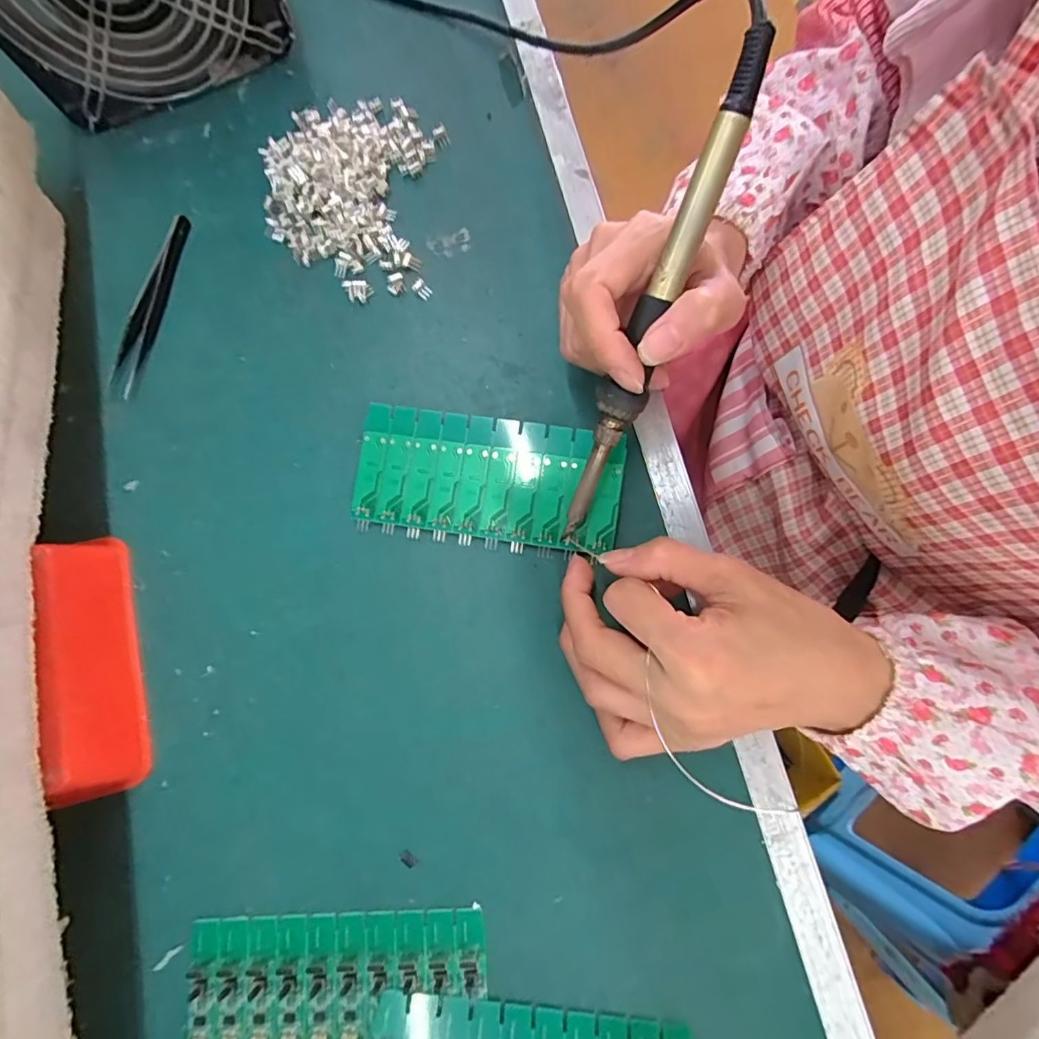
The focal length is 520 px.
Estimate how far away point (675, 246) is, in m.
0.21
